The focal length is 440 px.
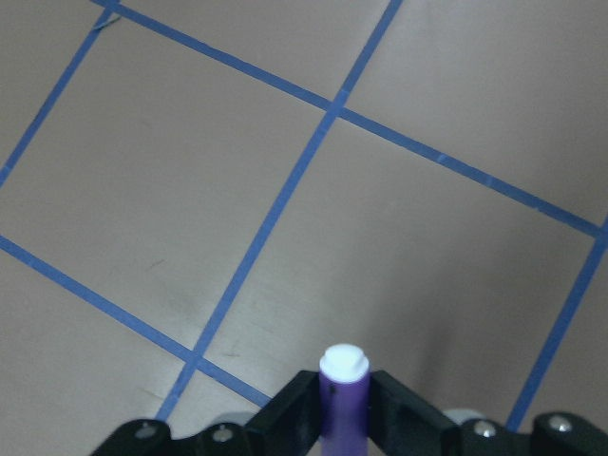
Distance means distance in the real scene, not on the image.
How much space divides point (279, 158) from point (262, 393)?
194mm

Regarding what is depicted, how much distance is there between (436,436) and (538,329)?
27.1 centimetres

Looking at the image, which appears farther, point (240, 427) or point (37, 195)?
point (37, 195)

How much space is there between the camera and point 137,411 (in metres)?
0.357

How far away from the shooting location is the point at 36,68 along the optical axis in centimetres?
41.6

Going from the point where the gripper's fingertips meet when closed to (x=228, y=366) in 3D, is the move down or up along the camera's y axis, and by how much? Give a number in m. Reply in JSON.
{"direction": "down", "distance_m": 0.053}

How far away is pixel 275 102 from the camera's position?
38.7cm

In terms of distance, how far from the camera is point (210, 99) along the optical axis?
15.50 inches

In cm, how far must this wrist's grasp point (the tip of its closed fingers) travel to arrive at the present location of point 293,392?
3.4

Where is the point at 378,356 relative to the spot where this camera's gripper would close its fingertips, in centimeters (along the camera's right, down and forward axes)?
(4.4, 4.2, 18.5)

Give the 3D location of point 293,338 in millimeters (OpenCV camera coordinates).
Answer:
(-11, 88, 354)

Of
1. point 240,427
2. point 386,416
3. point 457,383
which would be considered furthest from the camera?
point 457,383

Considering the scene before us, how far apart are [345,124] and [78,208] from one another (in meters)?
0.246

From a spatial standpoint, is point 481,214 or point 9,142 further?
point 9,142

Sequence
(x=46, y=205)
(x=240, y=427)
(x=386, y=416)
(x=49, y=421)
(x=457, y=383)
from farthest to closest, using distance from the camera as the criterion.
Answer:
(x=46, y=205)
(x=49, y=421)
(x=457, y=383)
(x=386, y=416)
(x=240, y=427)

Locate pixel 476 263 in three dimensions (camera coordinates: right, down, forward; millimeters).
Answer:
(135, 27, 350)

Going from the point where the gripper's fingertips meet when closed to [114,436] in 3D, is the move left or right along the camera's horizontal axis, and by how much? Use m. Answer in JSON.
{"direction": "left", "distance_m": 0.057}

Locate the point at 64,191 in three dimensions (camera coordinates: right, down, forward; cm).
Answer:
(-21.7, -3.4, 39.4)

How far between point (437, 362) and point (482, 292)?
0.065 metres

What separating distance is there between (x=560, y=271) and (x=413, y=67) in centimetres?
20.5

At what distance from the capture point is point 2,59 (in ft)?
1.383

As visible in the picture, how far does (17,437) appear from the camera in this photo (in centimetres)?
36.2

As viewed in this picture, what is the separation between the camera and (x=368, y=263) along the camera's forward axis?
35.8cm

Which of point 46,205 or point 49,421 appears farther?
point 46,205

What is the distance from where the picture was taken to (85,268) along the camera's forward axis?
38.1 cm

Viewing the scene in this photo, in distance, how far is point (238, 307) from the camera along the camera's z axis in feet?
1.190

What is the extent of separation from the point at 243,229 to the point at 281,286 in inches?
2.29
